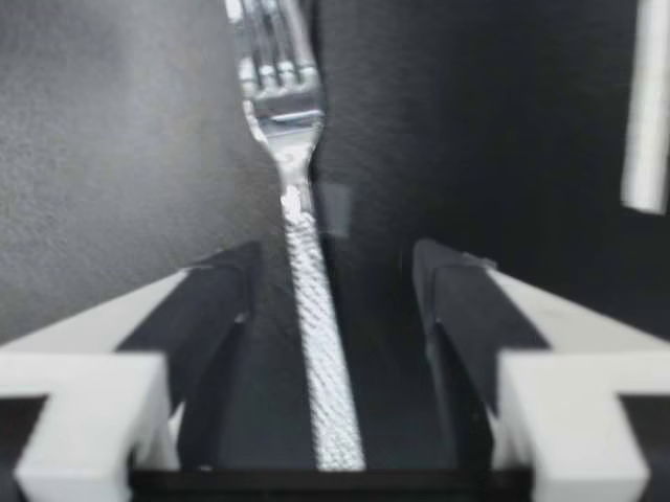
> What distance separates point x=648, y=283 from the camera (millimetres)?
216 mm.
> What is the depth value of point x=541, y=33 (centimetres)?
21.6 cm.
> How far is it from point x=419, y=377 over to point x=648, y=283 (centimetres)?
8.1 cm.
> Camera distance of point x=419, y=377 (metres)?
0.227 m.
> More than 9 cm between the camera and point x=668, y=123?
Yes.
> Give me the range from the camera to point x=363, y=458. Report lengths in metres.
0.231 m.
